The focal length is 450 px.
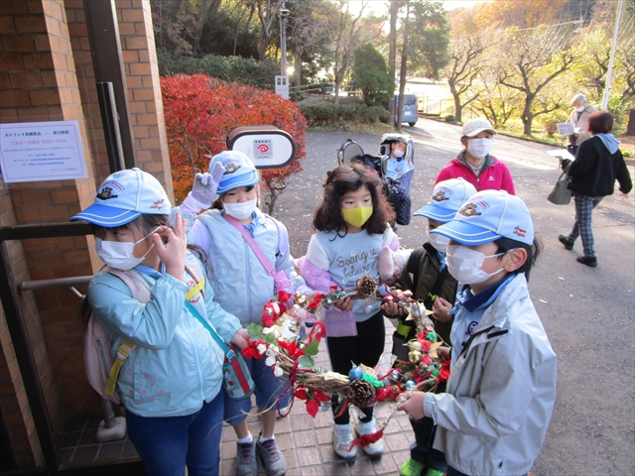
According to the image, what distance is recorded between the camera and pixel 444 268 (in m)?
2.51

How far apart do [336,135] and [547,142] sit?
9551 mm

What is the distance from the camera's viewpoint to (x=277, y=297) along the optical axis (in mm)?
2547

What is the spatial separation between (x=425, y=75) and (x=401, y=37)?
3502 mm

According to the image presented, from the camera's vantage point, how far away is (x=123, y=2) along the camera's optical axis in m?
3.35

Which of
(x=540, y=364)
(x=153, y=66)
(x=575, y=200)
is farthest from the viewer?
(x=575, y=200)

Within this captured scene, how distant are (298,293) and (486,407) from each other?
1229 millimetres

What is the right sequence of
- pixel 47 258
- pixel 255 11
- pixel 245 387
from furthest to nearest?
pixel 255 11 → pixel 47 258 → pixel 245 387

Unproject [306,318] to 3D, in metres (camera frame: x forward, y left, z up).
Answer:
(2.52, 0.06, -0.46)

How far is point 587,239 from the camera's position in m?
6.50

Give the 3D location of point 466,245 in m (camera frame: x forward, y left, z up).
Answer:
(1.77, -0.59, -0.03)

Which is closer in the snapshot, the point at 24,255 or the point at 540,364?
the point at 540,364

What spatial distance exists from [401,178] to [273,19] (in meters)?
23.5

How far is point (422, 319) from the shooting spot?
8.16 ft

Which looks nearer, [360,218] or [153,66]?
[360,218]

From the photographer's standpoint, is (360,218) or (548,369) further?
(360,218)

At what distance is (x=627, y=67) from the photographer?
19578 millimetres

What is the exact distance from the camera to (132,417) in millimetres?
2004

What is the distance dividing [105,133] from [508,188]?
11.7ft

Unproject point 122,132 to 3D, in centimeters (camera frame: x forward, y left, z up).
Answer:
(253, 111, 60)

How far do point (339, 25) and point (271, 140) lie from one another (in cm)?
2328

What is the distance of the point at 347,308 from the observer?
265 cm

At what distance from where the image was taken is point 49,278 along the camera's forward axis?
284cm
